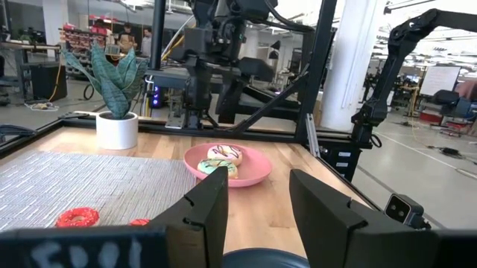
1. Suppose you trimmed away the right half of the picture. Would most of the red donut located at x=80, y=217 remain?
Yes
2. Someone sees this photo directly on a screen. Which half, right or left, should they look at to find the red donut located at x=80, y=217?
Left
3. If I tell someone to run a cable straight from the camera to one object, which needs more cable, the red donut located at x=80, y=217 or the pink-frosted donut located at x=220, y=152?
The pink-frosted donut
